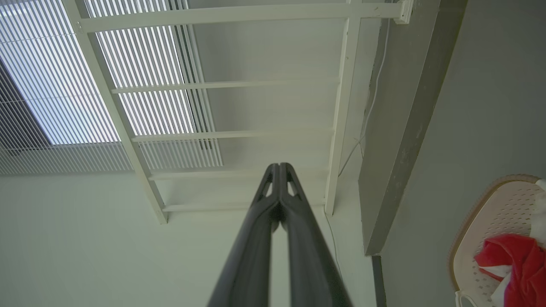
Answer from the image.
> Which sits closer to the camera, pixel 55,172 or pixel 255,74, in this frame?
Pixel 255,74
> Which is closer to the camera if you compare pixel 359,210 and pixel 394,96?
Pixel 394,96
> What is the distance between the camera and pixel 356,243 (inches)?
40.3 inches
